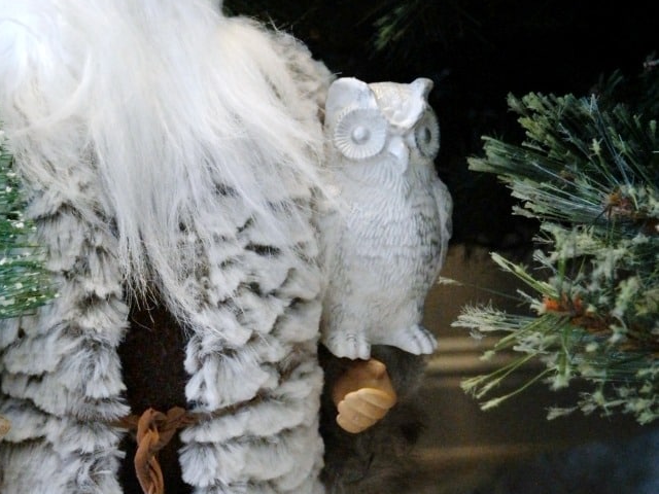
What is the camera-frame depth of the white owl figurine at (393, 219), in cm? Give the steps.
Edges: (372, 83), (366, 360)
Actual size across the view ~ 10.9 cm
Apparent size = sqrt((372 - 366)**2 + (360 - 83)**2) = 277 px
Focal length ~ 1240 px
Depth = focal length * actual size / apparent size = 1240 * 10.9 / 277 = 48.8 cm
